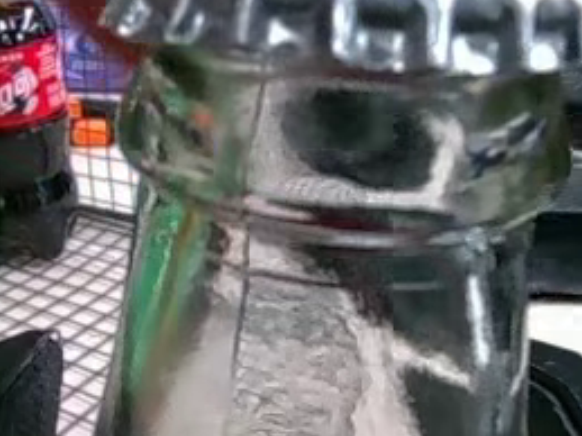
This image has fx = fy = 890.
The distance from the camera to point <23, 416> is 8.1 cm.
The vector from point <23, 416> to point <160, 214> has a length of 2.4 cm.
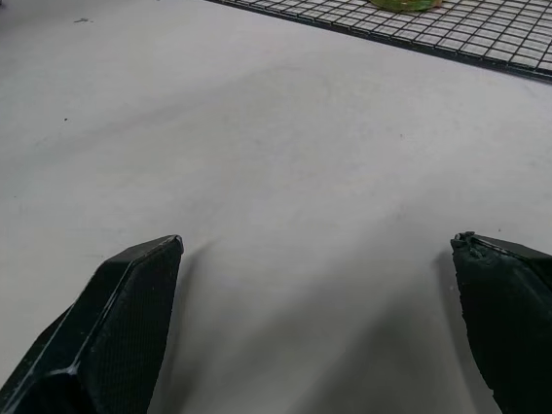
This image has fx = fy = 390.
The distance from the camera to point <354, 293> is 10.3 cm.
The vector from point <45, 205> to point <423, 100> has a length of 15.6 cm.
